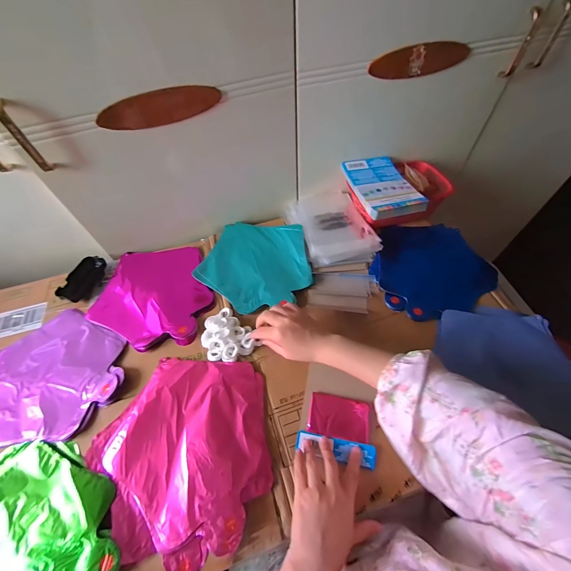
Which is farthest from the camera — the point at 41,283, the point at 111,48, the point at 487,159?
the point at 487,159

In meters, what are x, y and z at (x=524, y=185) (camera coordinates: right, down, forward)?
(0.866, -0.364, 1.025)

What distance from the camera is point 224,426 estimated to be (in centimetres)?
43.3

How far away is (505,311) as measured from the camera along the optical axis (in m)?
0.53

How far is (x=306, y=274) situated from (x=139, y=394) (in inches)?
14.44

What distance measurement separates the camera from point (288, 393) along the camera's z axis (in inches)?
18.45

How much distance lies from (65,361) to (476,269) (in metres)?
0.82

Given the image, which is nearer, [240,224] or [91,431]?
[91,431]

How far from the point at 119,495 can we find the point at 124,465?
3.5cm

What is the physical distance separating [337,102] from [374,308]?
0.59 meters

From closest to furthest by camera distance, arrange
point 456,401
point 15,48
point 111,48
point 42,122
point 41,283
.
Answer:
point 456,401
point 42,122
point 15,48
point 111,48
point 41,283

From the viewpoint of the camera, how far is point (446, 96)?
67.8cm

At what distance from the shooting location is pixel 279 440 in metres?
0.43

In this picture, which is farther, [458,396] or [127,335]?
[127,335]

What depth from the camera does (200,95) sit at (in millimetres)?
463

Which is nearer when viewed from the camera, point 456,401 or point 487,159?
point 456,401

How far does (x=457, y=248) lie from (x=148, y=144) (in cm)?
69.6

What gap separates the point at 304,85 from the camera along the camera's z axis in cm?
74.7

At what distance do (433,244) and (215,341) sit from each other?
50.7cm

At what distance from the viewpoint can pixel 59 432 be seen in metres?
0.44

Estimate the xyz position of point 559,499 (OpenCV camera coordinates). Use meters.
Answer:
(0.222, 0.173, 0.229)

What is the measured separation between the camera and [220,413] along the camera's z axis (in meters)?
0.44

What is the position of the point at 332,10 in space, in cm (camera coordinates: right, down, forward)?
(12.0, -70.6, 72.4)
